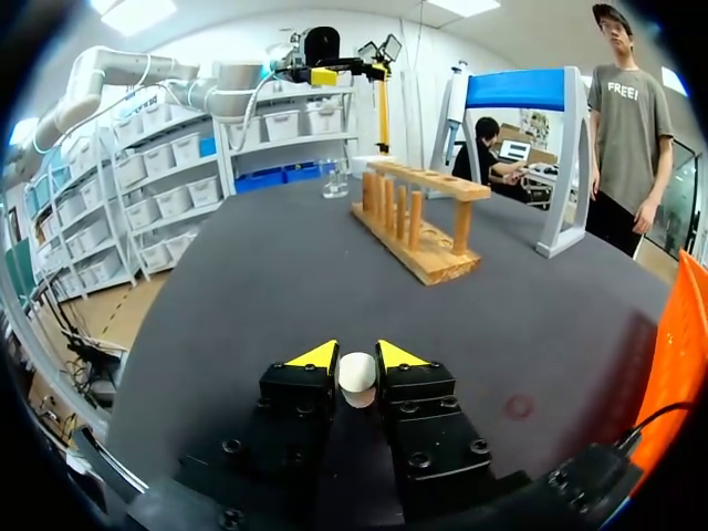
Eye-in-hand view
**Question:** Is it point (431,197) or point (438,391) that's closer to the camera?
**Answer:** That would be point (438,391).

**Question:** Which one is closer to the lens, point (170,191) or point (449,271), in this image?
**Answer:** Should be point (449,271).

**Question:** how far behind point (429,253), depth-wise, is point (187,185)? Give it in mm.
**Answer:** By about 1313 mm.

